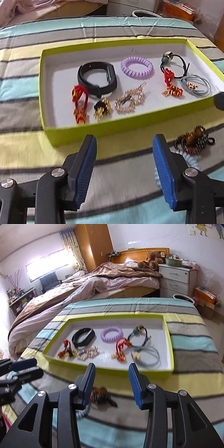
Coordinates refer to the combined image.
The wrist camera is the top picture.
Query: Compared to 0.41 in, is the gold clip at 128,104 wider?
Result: yes
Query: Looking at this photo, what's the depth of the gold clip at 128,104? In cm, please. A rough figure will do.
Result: 23 cm
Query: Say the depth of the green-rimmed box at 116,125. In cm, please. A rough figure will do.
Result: 18 cm
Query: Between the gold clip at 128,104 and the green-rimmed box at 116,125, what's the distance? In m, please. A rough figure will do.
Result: 0.05 m
